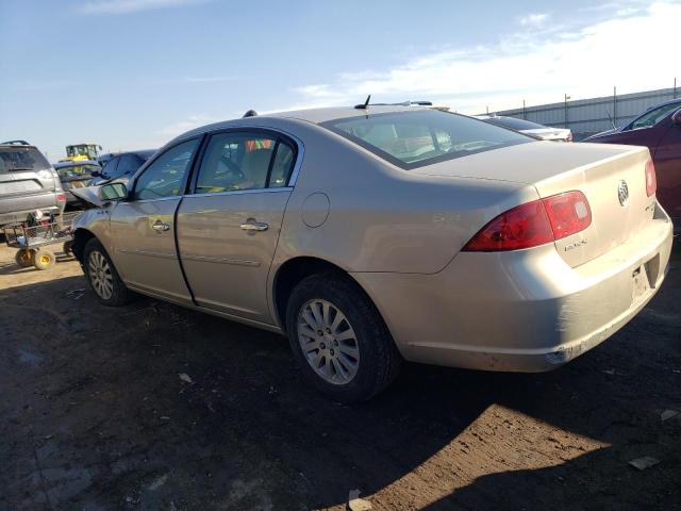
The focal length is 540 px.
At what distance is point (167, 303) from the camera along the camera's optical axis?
5.47 m

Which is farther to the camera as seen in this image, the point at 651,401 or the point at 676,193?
the point at 676,193

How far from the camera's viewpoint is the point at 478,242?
7.68 feet

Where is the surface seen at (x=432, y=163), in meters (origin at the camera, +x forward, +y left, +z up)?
(2.83, -0.48, 0.48)

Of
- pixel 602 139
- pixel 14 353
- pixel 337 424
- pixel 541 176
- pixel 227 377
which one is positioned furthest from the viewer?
pixel 602 139

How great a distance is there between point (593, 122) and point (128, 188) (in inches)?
927

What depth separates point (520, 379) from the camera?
3234 millimetres

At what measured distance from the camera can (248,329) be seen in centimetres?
453

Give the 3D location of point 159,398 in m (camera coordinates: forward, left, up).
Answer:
(3.45, 1.15, -0.91)

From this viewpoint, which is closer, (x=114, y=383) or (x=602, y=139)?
(x=114, y=383)

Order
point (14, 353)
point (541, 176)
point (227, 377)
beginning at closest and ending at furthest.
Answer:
point (541, 176) < point (227, 377) < point (14, 353)

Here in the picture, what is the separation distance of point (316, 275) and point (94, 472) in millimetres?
1514

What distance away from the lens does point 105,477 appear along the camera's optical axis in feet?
8.77

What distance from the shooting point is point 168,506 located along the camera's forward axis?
7.95 feet

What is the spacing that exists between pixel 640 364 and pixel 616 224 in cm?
107

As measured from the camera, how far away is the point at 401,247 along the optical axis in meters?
2.57

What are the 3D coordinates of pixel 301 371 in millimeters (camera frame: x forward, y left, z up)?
(3529, 253, -752)

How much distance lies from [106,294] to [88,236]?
629mm

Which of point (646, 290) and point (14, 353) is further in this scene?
point (14, 353)

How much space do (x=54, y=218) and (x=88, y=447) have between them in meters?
6.85

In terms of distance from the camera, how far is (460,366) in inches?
104

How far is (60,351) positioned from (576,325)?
395cm

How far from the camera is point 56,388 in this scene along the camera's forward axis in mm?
3754
